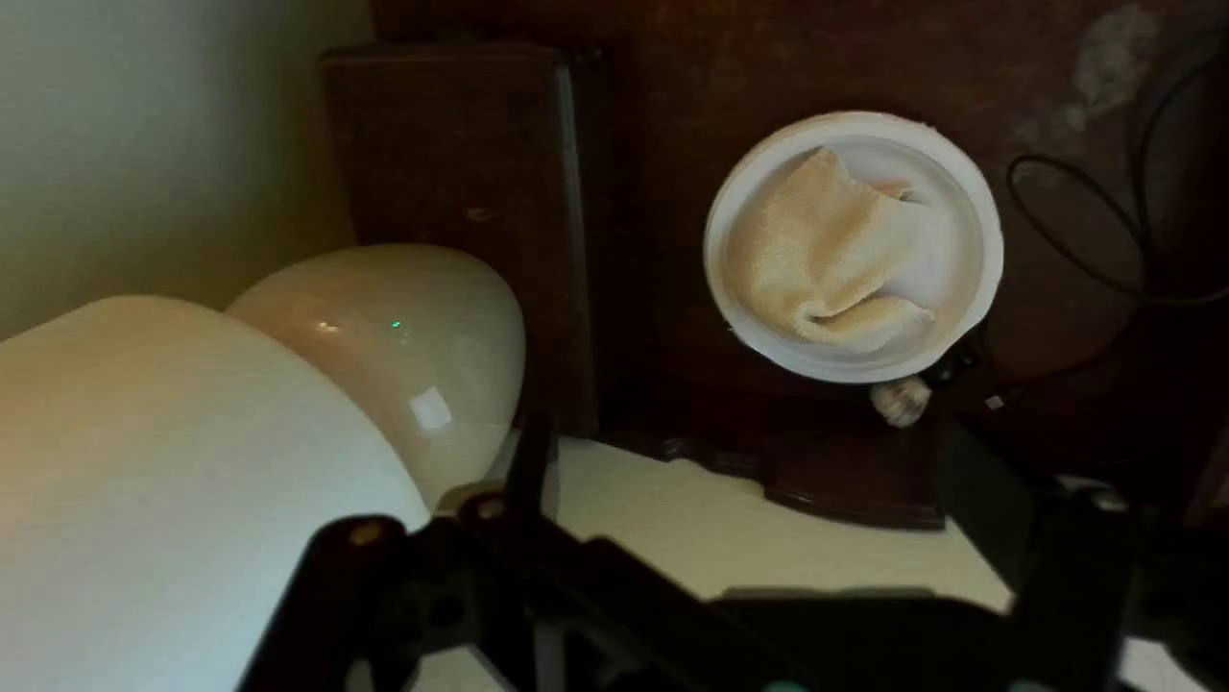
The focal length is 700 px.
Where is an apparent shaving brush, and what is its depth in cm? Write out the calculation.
Location: (901, 399)
Endpoints: (875, 409), (930, 396)
Size in the image = √((930 − 875)² + (409 − 396)²) = 57 px
True size ≈ 5.3 cm
Distance = focal length × true size ÷ size in the image = 700 × 5.3 ÷ 57 = 65.1 cm
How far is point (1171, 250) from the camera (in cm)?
59.2
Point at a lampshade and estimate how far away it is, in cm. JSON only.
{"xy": [173, 500], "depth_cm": 29.1}
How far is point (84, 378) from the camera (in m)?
0.306
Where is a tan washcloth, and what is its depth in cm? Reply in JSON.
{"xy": [835, 255], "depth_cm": 62.0}
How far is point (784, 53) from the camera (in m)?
0.599
